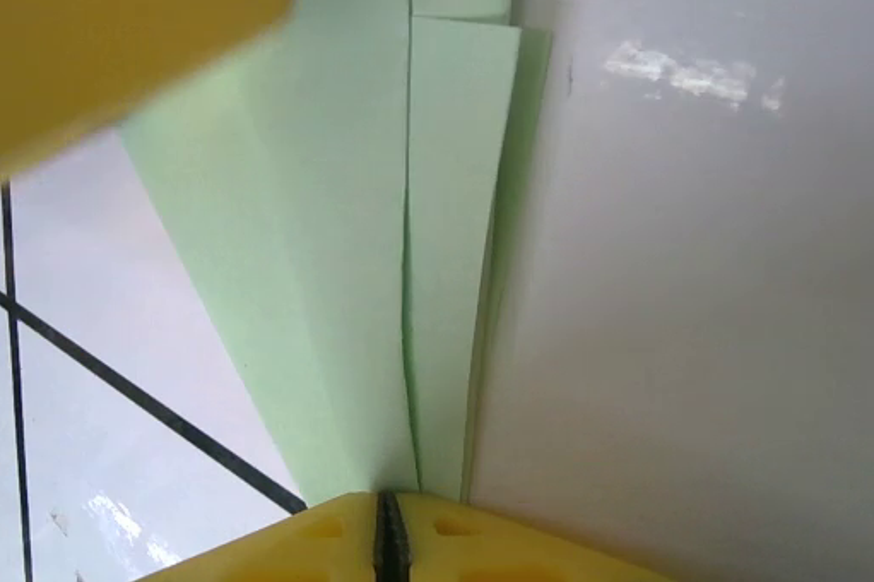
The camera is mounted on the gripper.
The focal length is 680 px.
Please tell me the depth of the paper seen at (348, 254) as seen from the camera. Estimated at 8.5 cm.
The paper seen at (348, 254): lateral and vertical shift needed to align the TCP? About 0.6 cm to the left and 3.7 cm up.
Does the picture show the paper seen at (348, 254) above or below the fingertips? The paper seen at (348, 254) appears above the fingertips in the picture.
